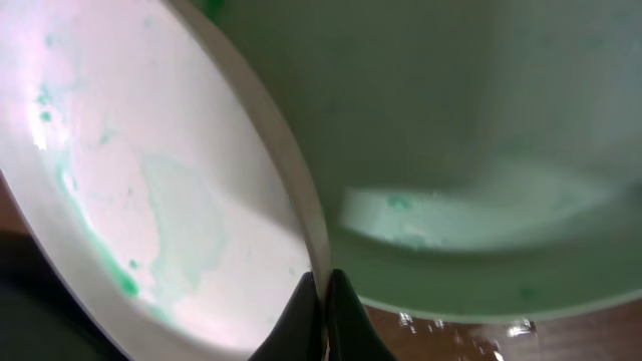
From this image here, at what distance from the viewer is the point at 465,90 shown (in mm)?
101

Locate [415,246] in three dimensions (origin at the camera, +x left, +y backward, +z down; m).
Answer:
(-0.036, -0.120, 0.025)

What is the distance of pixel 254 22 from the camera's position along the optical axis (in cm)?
11.8

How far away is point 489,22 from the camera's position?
95 mm

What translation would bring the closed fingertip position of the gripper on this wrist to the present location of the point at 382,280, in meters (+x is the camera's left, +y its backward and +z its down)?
(-0.025, -0.030, 0.004)

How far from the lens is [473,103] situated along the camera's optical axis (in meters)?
0.10

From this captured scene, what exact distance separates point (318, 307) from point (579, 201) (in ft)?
0.28

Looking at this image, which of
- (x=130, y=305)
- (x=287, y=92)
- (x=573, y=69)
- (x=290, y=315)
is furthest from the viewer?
(x=130, y=305)

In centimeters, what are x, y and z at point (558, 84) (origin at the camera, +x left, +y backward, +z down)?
(-6.9, -9.2, -2.7)

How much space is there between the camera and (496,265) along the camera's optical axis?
0.11m

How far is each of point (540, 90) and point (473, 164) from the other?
28 millimetres

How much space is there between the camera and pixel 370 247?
0.413 feet

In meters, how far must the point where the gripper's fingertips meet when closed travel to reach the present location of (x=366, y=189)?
0.04

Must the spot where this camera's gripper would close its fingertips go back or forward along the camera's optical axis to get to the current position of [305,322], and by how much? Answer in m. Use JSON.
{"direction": "back", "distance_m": 0.030}

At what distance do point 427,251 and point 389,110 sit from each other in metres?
0.05

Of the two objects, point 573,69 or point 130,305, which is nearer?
point 573,69

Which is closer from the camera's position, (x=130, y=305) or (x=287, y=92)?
(x=287, y=92)

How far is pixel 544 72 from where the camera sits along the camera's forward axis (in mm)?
93

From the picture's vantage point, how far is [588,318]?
0.11m

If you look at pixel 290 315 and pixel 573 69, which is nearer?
pixel 290 315

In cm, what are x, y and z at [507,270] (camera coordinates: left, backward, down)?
(-6.5, -11.2, 3.2)

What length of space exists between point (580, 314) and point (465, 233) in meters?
0.05

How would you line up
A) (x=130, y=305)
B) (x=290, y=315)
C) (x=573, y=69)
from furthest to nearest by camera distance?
(x=130, y=305) → (x=573, y=69) → (x=290, y=315)

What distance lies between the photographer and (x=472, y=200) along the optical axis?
10.9 centimetres

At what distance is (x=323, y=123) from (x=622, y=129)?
0.09 meters

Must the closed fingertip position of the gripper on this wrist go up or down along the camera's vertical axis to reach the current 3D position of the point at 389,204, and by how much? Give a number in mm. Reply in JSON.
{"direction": "up", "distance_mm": 26}
